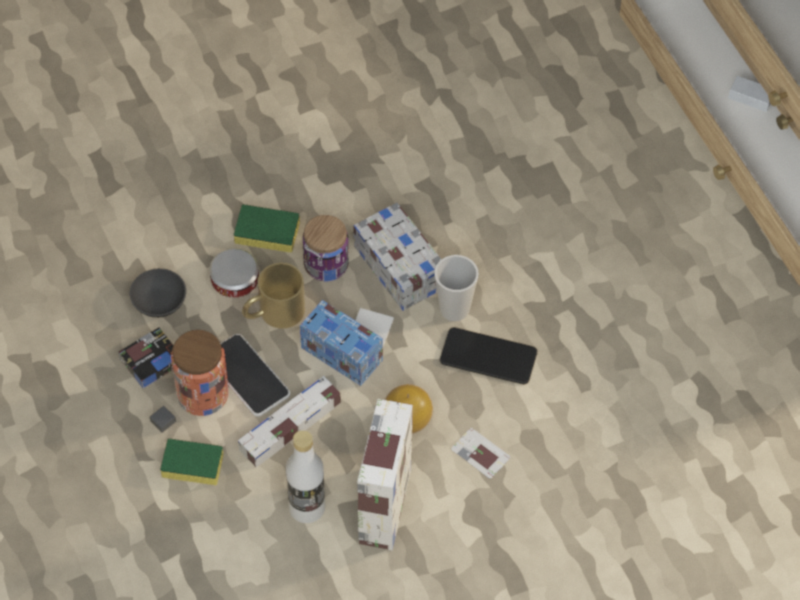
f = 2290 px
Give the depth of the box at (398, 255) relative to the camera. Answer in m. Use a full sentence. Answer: The estimated depth of the box at (398, 255) from the camera is 3.93 m.
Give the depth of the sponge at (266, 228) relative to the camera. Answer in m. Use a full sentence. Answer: The estimated depth of the sponge at (266, 228) from the camera is 4.01 m.
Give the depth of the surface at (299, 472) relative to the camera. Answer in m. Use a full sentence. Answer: The estimated depth of the surface at (299, 472) from the camera is 3.60 m.
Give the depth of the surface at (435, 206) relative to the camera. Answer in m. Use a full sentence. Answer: The estimated depth of the surface at (435, 206) from the camera is 4.07 m.
